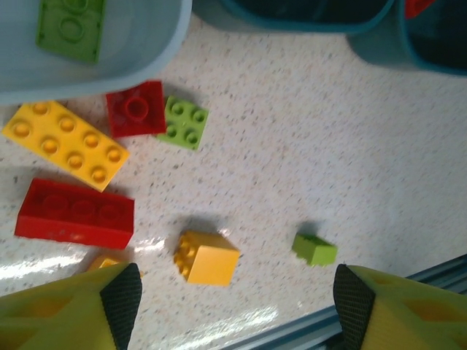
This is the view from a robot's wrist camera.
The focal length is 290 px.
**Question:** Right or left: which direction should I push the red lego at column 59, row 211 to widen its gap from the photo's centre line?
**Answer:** Left.

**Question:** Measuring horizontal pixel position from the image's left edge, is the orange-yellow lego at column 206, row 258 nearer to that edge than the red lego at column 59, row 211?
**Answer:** No.

